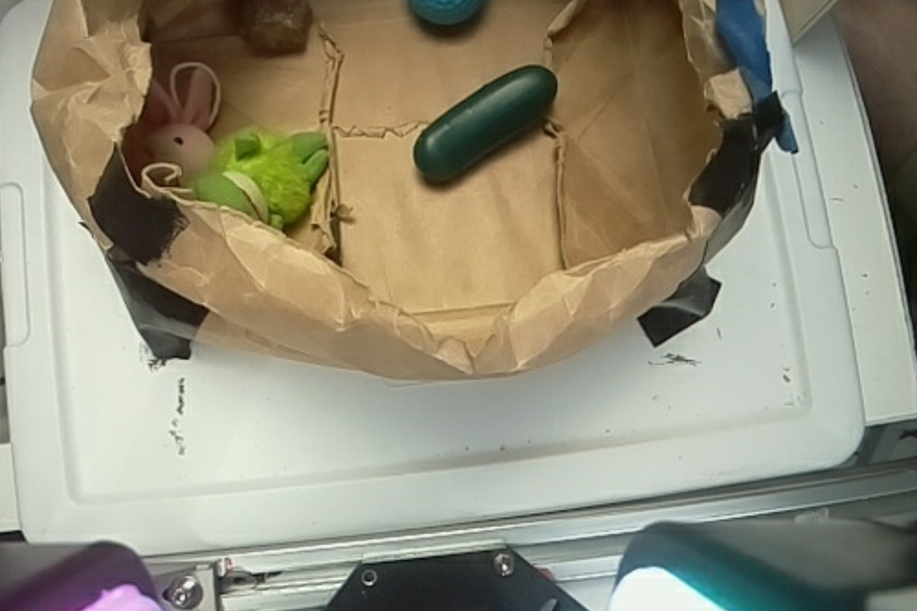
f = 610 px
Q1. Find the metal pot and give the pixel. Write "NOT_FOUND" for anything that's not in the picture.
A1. NOT_FOUND

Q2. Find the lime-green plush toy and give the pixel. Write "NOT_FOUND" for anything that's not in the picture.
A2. x=263, y=175

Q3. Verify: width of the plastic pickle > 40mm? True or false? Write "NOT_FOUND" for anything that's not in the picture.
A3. False.

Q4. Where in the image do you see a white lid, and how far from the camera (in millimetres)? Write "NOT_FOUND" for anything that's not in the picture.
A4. x=453, y=430, 277mm

